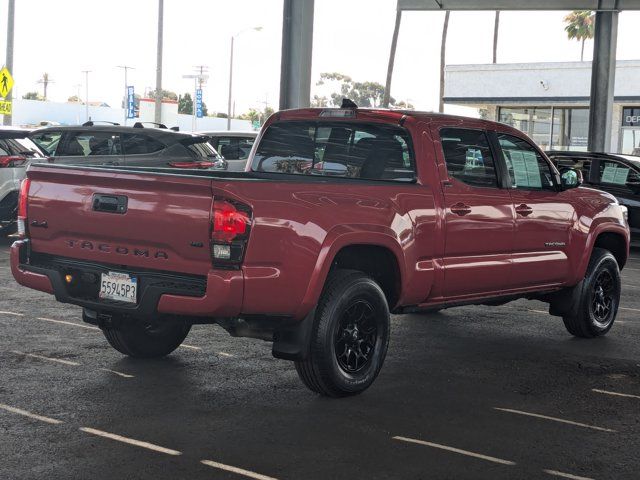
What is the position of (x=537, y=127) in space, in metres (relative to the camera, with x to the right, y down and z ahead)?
(8.35, -4.32, 40.78)

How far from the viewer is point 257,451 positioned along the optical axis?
5.65m

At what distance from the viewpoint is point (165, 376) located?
7.46 meters

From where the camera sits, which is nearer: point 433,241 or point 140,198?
point 140,198

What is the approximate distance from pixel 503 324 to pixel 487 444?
4499mm

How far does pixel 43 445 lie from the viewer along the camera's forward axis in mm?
5660

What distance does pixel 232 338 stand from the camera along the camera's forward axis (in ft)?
29.6

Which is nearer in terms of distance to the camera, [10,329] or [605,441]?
[605,441]

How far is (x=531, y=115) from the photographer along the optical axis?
134 feet

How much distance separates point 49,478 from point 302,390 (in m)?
2.40

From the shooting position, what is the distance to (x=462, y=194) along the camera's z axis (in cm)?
791

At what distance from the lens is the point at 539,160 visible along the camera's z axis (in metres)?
9.18

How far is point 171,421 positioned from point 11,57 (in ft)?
87.0

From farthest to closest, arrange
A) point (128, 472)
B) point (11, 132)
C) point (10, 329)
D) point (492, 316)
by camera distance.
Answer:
point (11, 132) > point (492, 316) > point (10, 329) > point (128, 472)

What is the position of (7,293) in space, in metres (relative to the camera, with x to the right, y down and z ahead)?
(-3.26, 0.56, 11.09)

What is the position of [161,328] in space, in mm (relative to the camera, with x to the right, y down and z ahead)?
(-1192, 666, 7988)

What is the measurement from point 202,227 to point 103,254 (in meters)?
0.85

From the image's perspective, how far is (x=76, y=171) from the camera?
22.2 ft

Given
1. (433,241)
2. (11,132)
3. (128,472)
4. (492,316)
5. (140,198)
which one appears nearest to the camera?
(128,472)

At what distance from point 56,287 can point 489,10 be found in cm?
1967

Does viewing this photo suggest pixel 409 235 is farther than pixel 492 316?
No

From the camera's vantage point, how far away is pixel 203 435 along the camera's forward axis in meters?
5.95

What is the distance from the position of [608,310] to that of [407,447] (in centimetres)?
478
